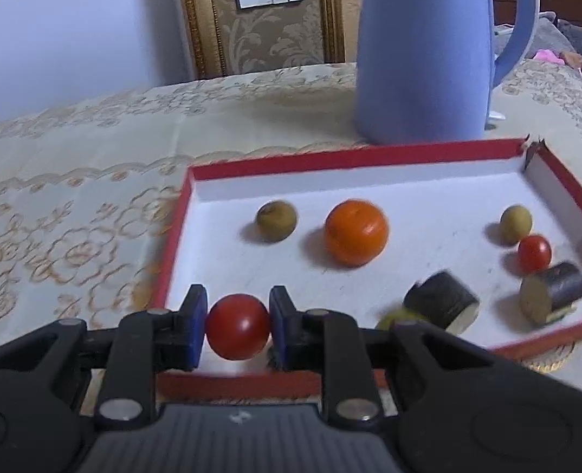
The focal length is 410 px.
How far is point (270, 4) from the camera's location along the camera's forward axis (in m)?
0.865

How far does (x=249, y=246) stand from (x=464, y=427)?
9.50 inches

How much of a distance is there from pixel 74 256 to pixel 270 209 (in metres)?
0.163

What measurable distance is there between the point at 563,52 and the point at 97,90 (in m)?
1.227

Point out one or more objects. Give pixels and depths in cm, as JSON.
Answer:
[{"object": "red cherry tomato", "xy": [237, 326], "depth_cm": 12.3}]

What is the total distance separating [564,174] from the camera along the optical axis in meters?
0.289

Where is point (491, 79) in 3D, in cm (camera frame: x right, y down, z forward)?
(22.0, -15.9, 37.0)

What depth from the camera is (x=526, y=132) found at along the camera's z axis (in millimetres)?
405

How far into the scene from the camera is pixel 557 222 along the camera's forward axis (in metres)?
0.287

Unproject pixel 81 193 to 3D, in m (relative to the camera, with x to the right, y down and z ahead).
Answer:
(-0.207, -0.040, 0.361)

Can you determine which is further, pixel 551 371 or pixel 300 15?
pixel 300 15

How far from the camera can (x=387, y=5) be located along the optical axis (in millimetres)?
316

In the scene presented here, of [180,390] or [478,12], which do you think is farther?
[478,12]

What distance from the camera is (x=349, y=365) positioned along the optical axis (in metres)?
0.081

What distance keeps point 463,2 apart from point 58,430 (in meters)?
0.395

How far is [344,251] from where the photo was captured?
0.260m

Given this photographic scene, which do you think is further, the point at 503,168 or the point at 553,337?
the point at 503,168

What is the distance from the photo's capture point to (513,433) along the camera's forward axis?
54mm
